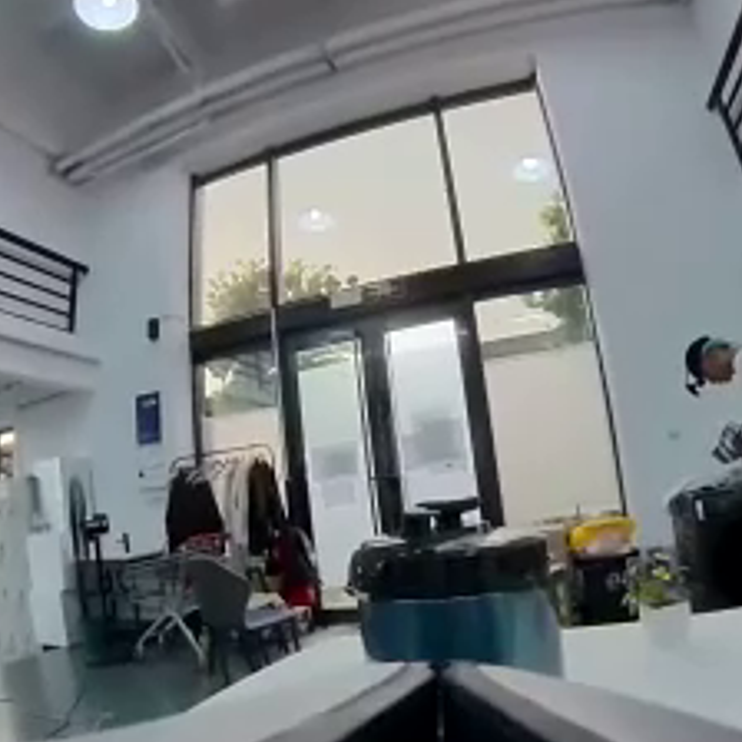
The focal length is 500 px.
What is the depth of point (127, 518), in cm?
394.0
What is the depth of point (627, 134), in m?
3.34
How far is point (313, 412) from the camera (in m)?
4.01
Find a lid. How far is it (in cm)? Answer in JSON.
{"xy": [455, 564], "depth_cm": 51.6}
